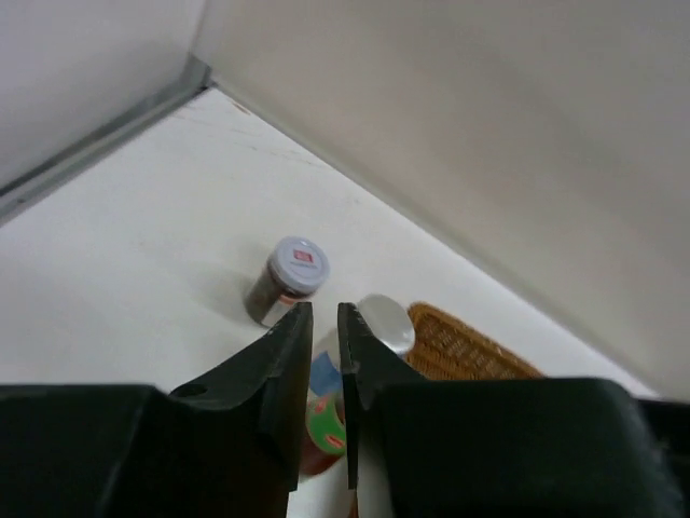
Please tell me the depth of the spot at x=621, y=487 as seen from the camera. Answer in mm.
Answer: Its depth is about 28 mm.
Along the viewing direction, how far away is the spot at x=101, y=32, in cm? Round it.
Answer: It's about 47 cm away.
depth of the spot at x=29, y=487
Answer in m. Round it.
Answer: Roughly 0.03 m from the viewpoint.
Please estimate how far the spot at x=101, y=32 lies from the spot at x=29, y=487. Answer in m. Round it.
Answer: Around 0.58 m.
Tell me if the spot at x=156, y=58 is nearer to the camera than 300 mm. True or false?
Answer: False
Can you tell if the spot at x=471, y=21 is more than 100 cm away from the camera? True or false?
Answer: False
